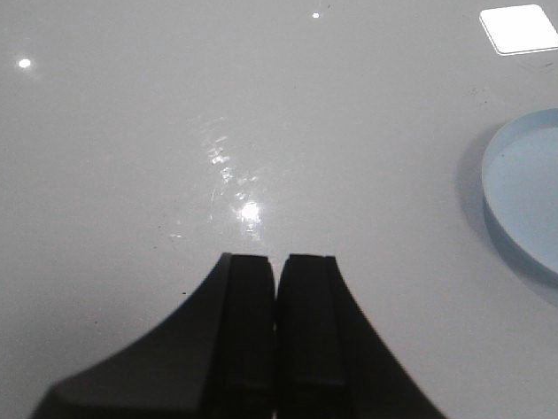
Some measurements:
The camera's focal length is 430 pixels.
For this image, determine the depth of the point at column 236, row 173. 426 millimetres.
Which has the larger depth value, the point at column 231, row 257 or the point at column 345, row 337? The point at column 231, row 257.
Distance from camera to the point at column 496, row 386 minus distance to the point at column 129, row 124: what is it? -148 millimetres.
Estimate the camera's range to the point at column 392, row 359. 79 millimetres.
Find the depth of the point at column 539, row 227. 373 millimetres.
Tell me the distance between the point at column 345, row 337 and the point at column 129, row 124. 437 millimetres.
